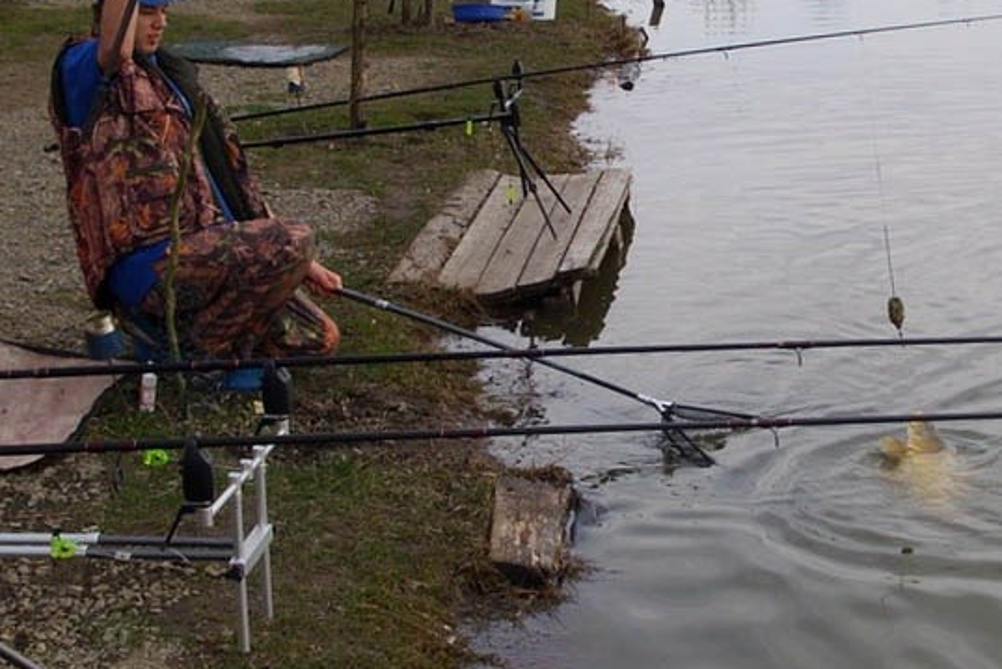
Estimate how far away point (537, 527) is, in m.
5.465
